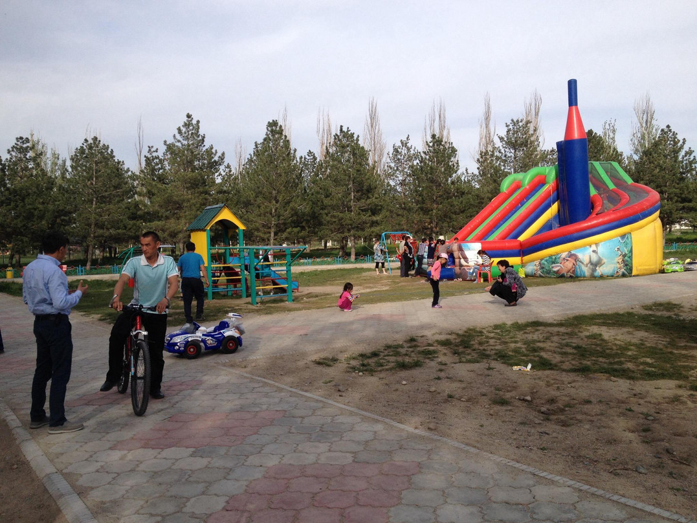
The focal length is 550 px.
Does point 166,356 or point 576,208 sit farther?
point 576,208

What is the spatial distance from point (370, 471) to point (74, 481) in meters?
2.10

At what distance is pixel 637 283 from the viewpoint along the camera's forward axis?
54.9ft

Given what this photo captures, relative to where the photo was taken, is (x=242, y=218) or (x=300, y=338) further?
(x=242, y=218)

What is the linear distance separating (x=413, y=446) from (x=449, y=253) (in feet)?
54.9

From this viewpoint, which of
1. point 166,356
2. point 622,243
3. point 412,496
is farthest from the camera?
point 622,243

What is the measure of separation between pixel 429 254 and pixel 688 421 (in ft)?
56.4

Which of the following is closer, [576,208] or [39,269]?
[39,269]

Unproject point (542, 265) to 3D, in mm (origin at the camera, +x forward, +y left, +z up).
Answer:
(19871, -6992, -128)

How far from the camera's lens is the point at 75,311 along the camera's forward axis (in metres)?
14.6

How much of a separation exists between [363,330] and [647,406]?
541cm

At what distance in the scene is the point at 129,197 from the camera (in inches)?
1720

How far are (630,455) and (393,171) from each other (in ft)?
177

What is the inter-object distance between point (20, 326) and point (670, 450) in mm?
12289

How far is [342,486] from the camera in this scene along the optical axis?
12.3 ft

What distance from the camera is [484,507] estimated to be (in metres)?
3.41

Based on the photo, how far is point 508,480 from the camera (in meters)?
3.78

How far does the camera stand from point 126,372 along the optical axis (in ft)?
20.1

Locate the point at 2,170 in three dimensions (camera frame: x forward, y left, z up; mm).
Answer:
(35358, 22129, 5823)

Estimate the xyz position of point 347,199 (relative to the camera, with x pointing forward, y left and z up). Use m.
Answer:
(40.81, 0.05, 4.62)

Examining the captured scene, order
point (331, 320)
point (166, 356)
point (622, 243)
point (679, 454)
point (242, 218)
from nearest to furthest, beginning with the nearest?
point (679, 454) < point (166, 356) < point (331, 320) < point (622, 243) < point (242, 218)

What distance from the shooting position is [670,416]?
5.14 meters

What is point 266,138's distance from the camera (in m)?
39.5
